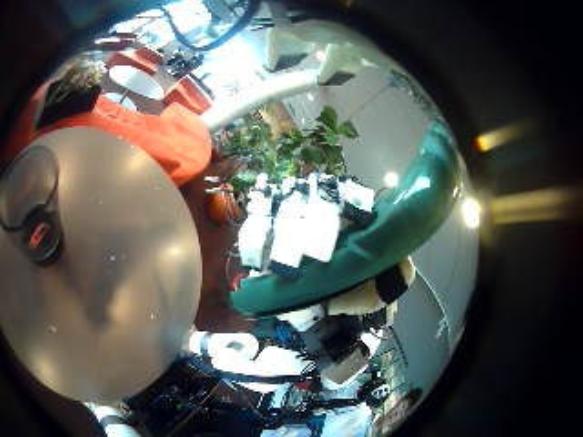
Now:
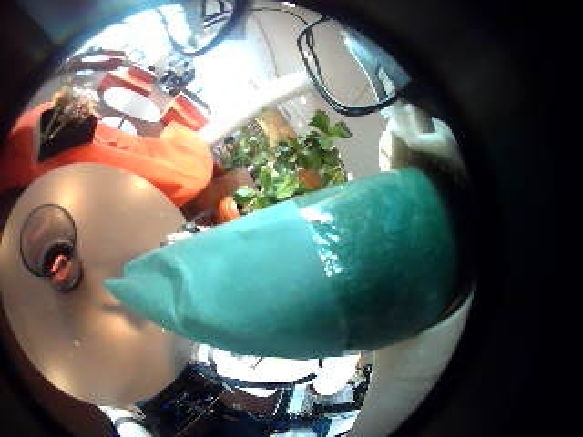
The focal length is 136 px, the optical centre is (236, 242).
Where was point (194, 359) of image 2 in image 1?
[184, 350]
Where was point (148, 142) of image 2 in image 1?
[148, 119]
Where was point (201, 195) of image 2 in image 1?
[197, 178]
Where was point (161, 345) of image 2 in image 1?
[148, 333]
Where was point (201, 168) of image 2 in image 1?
[199, 150]
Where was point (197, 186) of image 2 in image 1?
[194, 168]
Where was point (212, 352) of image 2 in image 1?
[206, 342]
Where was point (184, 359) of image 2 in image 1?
[173, 350]
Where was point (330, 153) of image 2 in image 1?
[334, 150]
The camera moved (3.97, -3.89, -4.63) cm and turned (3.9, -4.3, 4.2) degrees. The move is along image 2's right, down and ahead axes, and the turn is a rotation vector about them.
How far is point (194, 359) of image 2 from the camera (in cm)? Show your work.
Same point in image 1: (184, 350)
Lens distortion: too large to triangulate
Depth by eye ≈ 44.5 cm
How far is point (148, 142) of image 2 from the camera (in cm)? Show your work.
Same point in image 1: (148, 119)
Lens distortion: too large to triangulate
Depth by eye ≈ 108.8 cm
